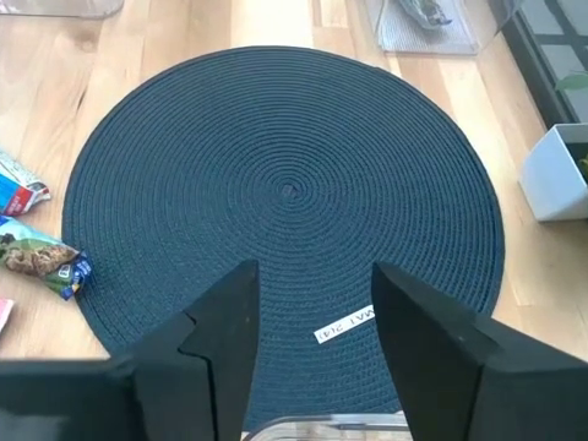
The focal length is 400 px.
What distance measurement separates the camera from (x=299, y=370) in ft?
0.944

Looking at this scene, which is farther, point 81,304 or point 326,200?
point 326,200

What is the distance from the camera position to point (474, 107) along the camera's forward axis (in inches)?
16.98

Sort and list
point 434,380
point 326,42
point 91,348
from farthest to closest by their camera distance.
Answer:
point 326,42
point 91,348
point 434,380

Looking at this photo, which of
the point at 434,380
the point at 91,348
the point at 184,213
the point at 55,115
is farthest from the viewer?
the point at 55,115

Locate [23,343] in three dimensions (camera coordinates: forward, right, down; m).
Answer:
(0.272, -0.193, 0.088)

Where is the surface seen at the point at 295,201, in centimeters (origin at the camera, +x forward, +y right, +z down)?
(35.3, 0.1, -1.7)

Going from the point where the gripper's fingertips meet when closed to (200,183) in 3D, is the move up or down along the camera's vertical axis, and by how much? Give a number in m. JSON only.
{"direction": "up", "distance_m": 0.052}

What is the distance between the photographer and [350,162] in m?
0.380

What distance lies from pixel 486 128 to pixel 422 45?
0.124 m

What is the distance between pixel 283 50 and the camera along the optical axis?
0.438 m

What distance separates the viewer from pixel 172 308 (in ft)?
0.972

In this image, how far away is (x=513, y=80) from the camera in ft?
1.498

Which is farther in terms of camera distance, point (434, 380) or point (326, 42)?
point (326, 42)

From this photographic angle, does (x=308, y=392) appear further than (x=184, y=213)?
No

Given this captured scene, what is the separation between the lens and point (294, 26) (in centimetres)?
46.3

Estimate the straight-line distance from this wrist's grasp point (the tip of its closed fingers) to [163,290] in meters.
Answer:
0.223

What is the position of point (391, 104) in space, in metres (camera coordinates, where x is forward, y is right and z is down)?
(0.419, 0.102, -0.122)

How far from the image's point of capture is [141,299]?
0.971 ft

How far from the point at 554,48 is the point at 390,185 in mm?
1931

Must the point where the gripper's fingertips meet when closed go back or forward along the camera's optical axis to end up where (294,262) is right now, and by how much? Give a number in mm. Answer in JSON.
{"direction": "forward", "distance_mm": 217}

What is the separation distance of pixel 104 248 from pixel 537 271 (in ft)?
1.214

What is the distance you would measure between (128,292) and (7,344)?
0.285 feet

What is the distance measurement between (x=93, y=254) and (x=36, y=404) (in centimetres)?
30.8

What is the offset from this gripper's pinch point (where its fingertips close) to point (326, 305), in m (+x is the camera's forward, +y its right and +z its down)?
(0.203, 0.018, 0.049)

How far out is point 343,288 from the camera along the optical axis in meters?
0.322

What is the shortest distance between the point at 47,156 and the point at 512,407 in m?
0.394
